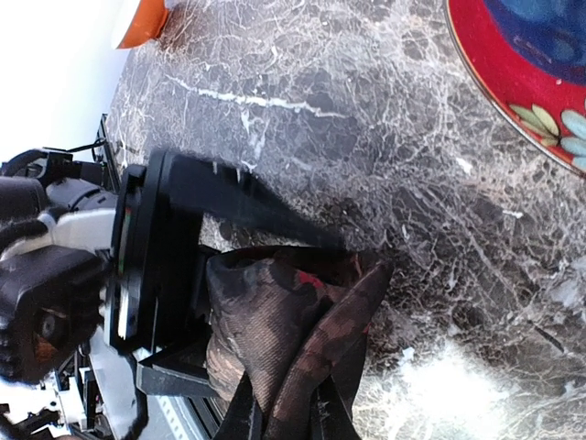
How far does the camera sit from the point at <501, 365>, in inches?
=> Approximately 3.9 in.
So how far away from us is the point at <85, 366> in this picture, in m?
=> About 0.645 m from the camera.
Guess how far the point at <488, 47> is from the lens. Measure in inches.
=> About 3.7 in.
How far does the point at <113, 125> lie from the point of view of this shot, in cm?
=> Its depth is about 50.8 cm.
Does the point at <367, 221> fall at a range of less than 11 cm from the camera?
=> No
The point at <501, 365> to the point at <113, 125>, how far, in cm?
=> Somewhere around 62.7 cm.
